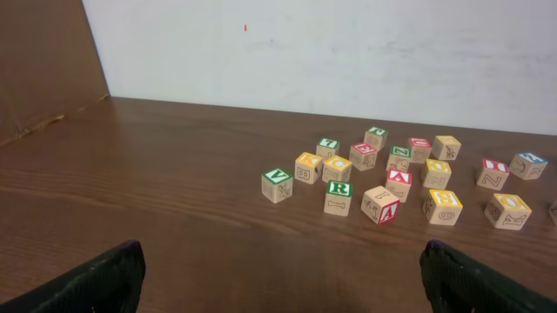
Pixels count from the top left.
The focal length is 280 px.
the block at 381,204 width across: 46 mm.
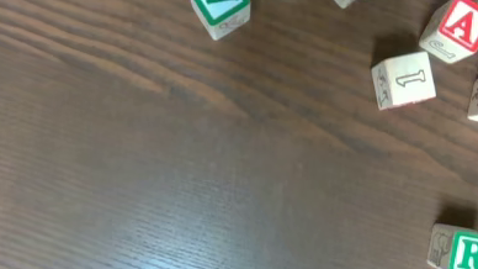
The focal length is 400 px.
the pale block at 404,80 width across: 37 mm.
